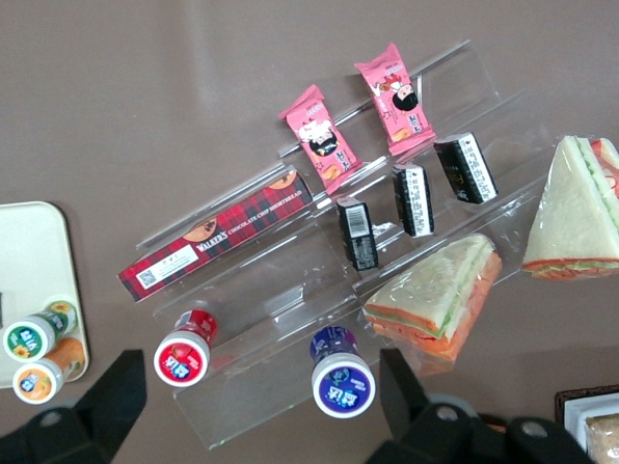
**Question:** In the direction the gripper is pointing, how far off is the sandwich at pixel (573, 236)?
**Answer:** 0.203 meters

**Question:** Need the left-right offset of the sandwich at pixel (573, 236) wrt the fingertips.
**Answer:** 0.261 meters right

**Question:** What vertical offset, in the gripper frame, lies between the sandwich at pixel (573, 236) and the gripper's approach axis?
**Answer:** 0.009 meters up

